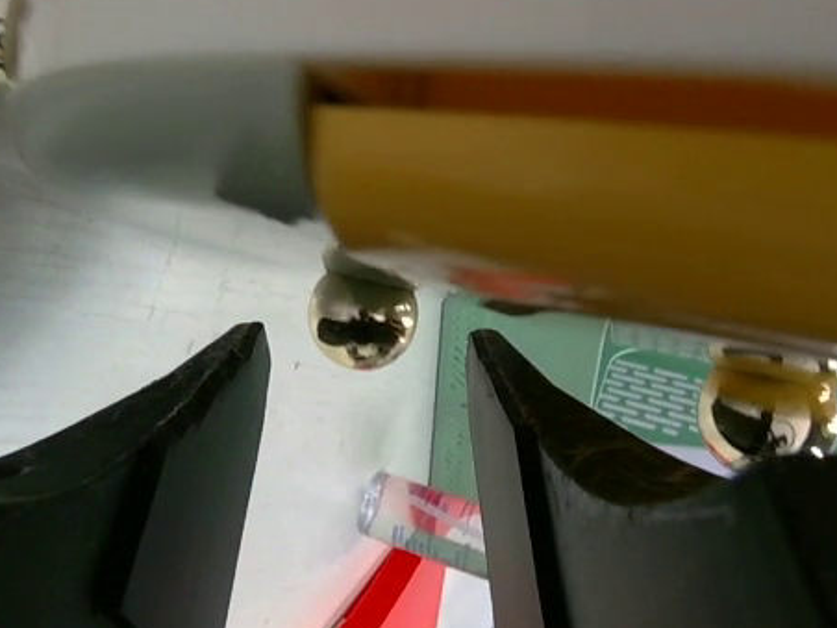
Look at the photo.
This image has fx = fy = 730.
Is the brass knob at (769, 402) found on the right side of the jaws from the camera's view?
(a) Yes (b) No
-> (a) Yes
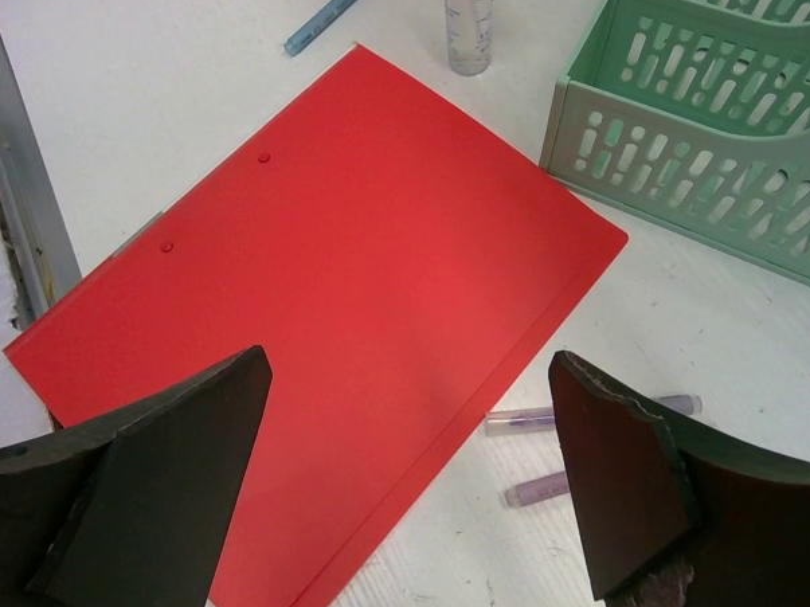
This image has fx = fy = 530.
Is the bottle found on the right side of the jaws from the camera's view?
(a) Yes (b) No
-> (a) Yes
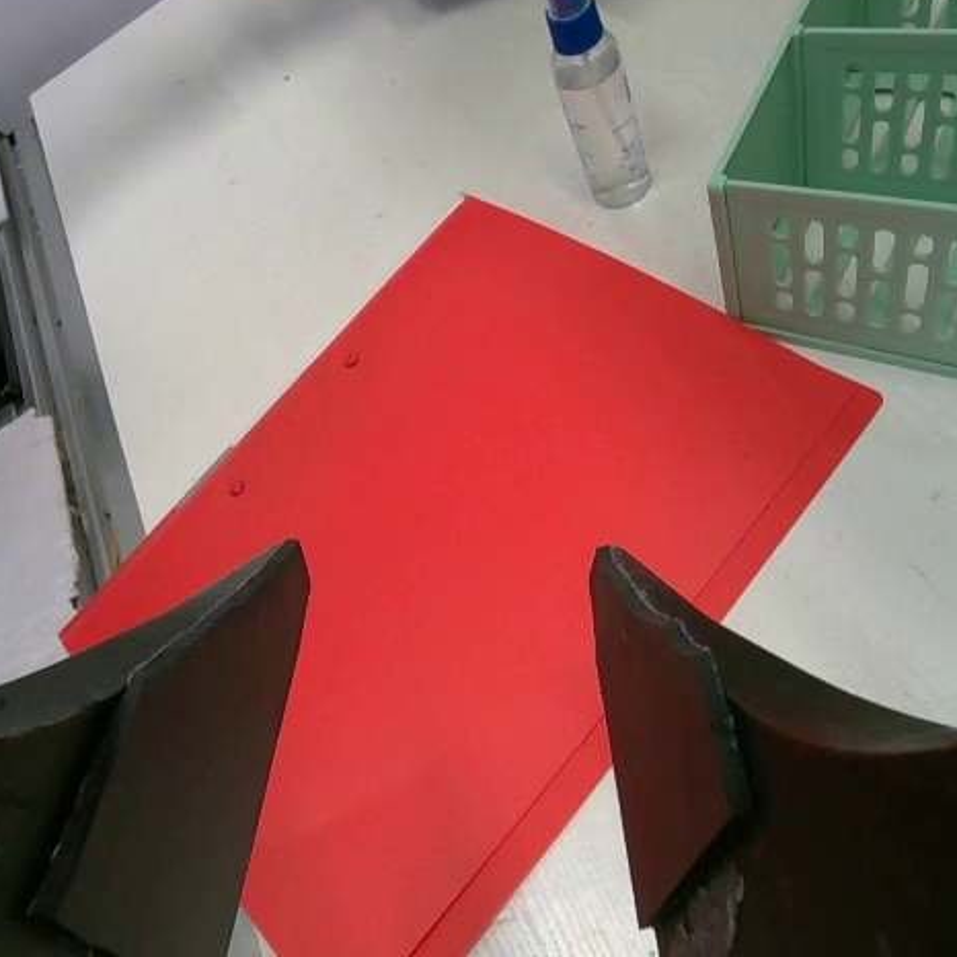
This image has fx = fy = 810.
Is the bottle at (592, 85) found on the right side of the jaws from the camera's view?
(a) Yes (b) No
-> (a) Yes
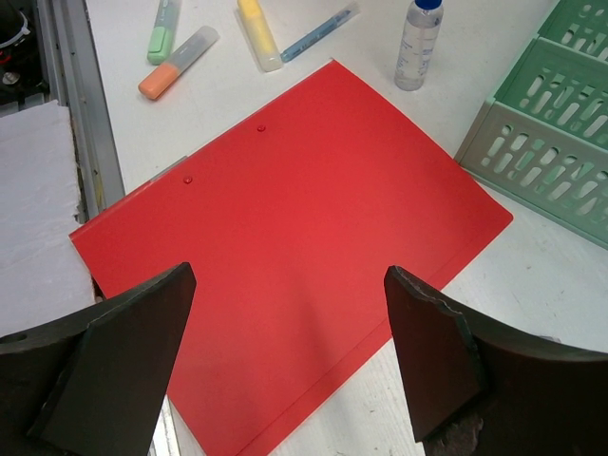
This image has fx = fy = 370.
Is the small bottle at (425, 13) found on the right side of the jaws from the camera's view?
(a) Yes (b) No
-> (a) Yes
